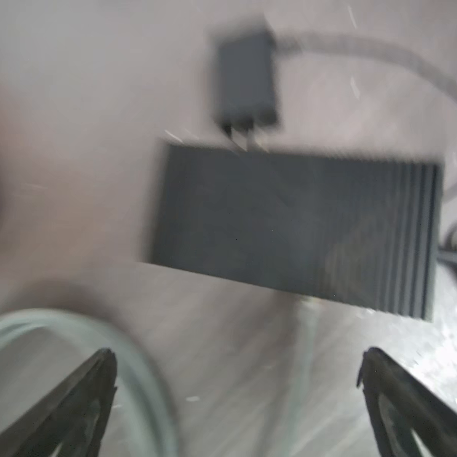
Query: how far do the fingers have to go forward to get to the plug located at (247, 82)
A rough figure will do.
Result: 10 cm
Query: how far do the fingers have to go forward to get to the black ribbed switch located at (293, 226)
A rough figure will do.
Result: 5 cm
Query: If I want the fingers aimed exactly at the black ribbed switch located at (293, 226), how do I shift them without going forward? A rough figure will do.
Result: right: 3 cm, then up: 3 cm
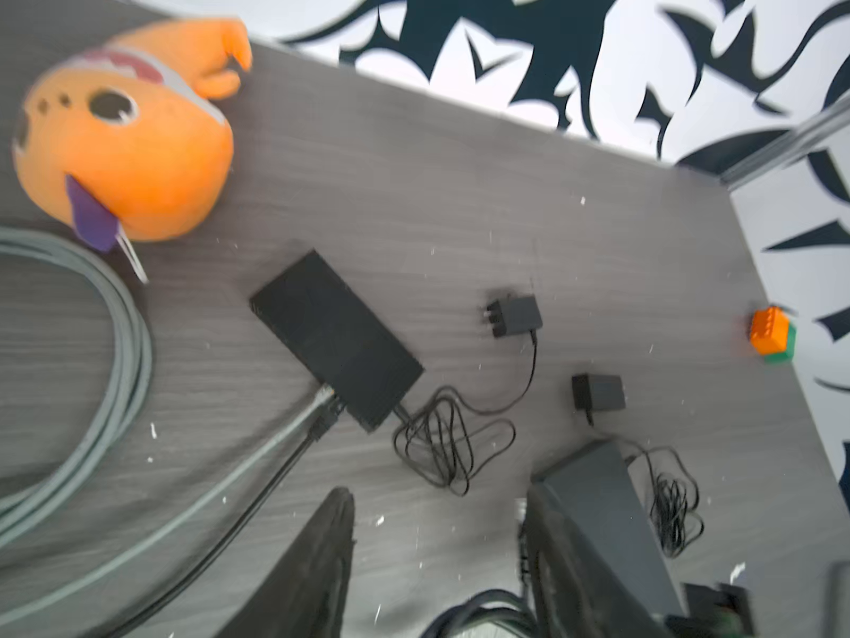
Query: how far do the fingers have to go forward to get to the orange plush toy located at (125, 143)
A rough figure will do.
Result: 17 cm
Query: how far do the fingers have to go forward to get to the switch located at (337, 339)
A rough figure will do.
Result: 19 cm
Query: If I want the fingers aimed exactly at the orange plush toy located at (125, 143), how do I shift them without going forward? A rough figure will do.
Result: left: 18 cm, then up: 7 cm
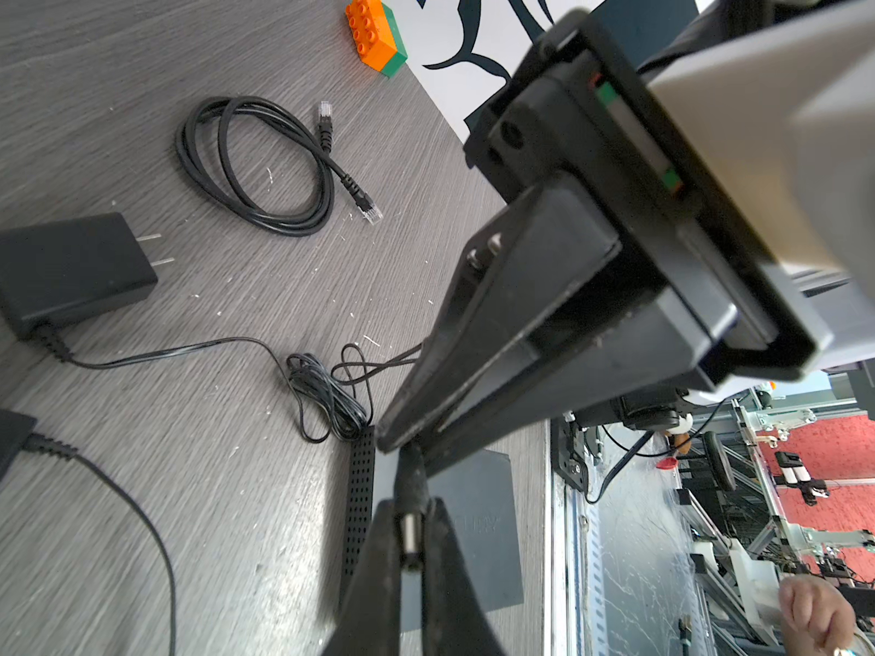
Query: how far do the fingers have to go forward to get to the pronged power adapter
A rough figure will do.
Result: 8 cm
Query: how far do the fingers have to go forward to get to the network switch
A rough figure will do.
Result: 12 cm
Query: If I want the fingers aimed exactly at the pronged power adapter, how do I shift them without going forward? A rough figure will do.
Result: left: 14 cm, then up: 4 cm
